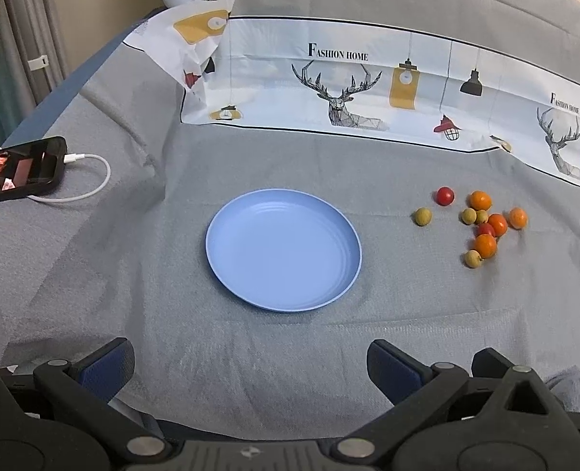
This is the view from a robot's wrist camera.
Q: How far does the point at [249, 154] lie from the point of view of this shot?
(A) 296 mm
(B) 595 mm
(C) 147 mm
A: B
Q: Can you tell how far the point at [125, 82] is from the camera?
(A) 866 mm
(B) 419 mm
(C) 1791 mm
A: B
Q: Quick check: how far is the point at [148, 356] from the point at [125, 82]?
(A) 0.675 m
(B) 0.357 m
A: B
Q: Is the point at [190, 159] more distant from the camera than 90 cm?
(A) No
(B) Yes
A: A
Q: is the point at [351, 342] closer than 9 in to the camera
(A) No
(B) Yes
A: A
